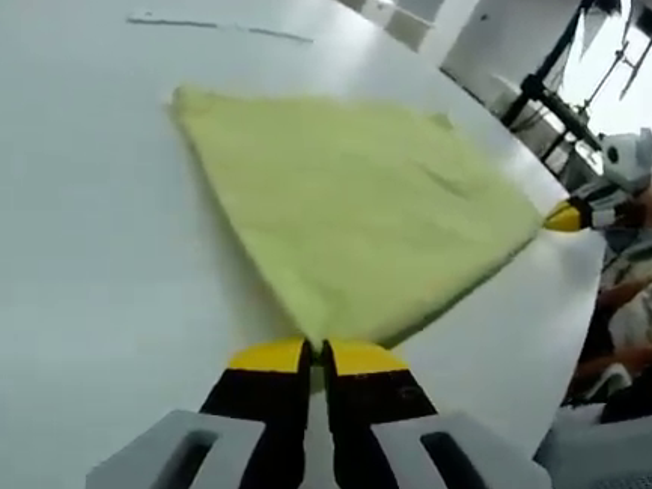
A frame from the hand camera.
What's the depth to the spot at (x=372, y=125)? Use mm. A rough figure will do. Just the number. 298
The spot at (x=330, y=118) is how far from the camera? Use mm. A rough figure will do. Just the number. 273
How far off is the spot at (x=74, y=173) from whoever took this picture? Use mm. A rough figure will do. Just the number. 138
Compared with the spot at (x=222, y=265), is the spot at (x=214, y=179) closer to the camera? no
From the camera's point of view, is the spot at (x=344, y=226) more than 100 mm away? yes
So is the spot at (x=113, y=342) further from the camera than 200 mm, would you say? no
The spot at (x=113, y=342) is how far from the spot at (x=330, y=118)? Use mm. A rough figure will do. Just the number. 246
